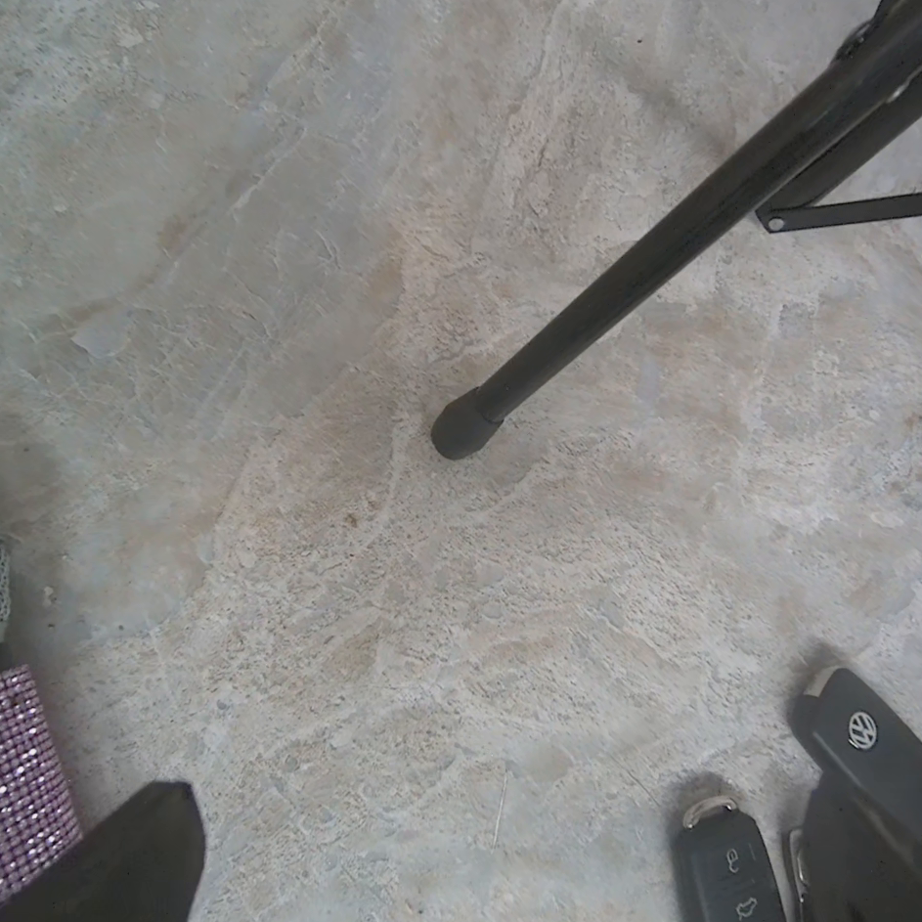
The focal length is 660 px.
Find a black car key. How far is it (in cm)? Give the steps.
Pixel: (722, 862)
Opposite edges: (682, 912), (777, 889)
Size in pixels = sqrt((777 - 682)^2 + (912 - 889)^2) = 98 px
Physical size: about 3.4 cm
Depth = focal length * physical size / size in pixels = 660 * 3.4 / 98 = 22.9 cm
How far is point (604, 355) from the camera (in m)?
0.26
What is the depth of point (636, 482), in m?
0.26
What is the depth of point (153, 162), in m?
0.23
